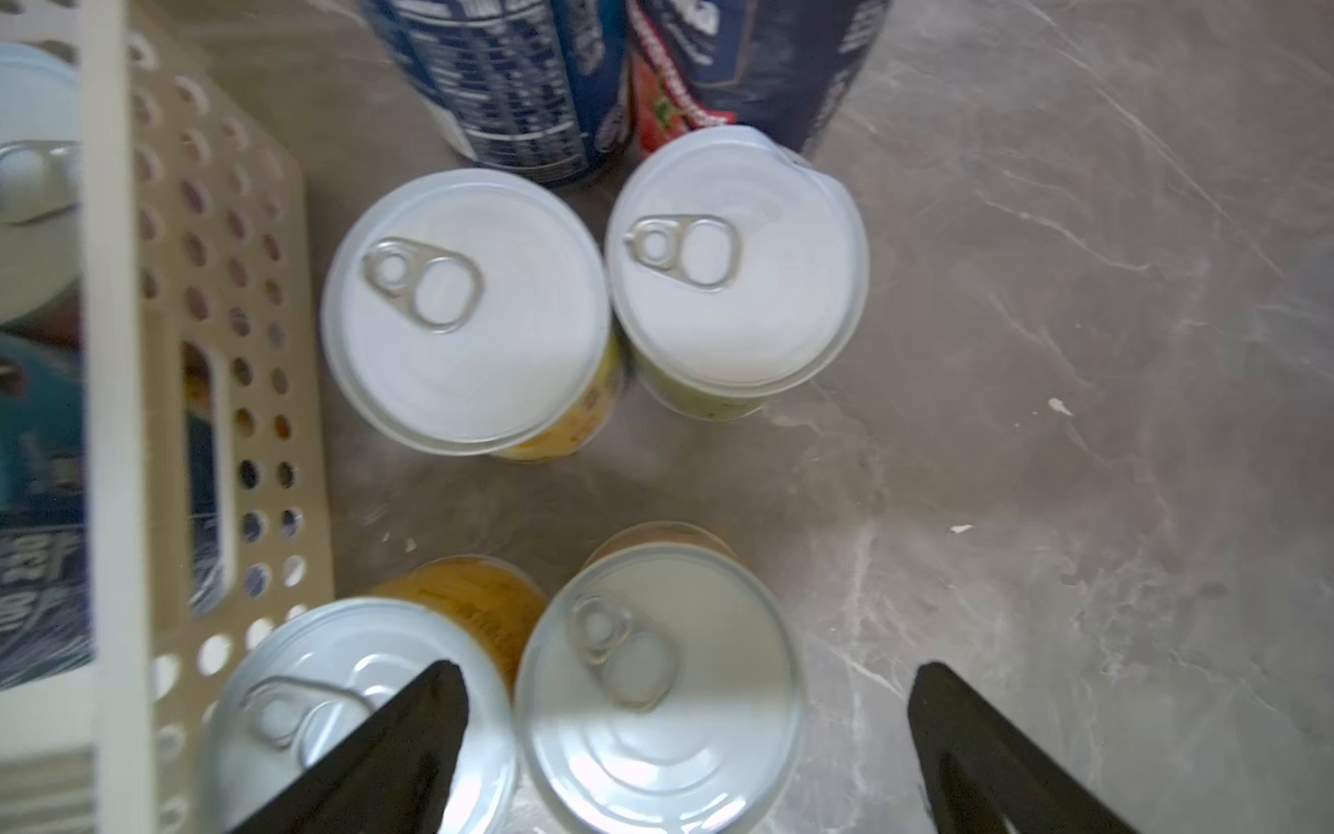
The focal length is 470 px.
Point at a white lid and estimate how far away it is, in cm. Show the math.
Location: (465, 392)
Edge pixels: (323, 333), (605, 291)
Size in the image = √((605 − 323)² + (333 − 291)²) = 285 px
Real size ≈ 7.6 cm
Depth = focal length × real size ÷ size in the image = 470 × 7.6 ÷ 285 = 12.5 cm
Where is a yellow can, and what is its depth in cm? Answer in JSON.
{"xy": [474, 589], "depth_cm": 14.5}
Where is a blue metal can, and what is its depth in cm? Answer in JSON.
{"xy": [516, 67], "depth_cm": 13.7}
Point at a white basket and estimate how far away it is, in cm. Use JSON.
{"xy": [178, 151], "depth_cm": 12.3}
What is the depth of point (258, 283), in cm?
15.0
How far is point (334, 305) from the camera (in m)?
0.127
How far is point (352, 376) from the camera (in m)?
0.125
